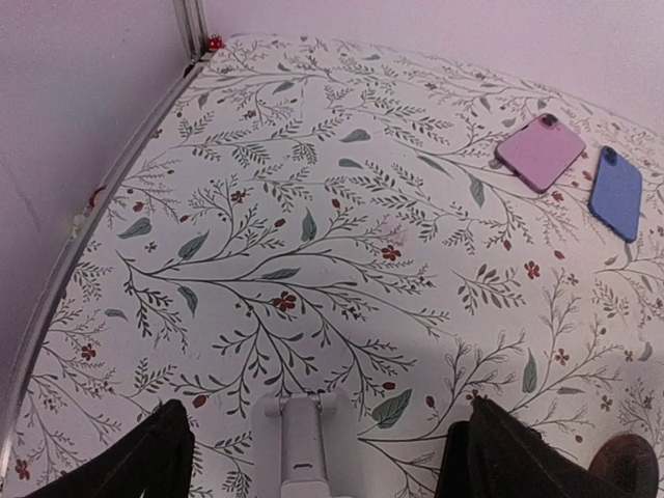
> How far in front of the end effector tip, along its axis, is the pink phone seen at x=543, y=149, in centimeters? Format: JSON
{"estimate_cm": 29.1}
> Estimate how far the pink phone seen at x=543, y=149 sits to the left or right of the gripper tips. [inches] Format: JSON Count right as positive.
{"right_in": 9.5}
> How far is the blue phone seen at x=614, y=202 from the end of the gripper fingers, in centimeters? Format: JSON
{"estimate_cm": 40.0}
